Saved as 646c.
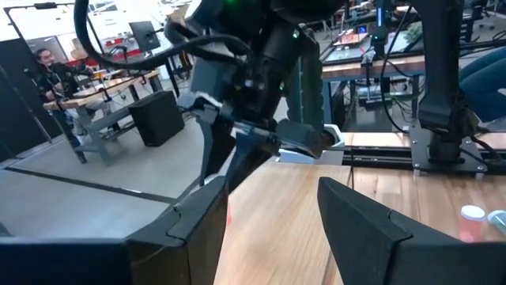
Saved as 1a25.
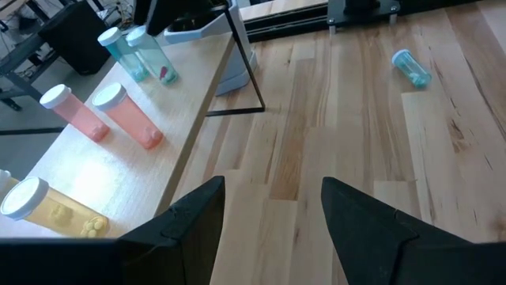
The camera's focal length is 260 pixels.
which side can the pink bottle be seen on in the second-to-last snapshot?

Right.

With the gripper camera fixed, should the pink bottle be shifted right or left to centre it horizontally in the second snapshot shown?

Right.

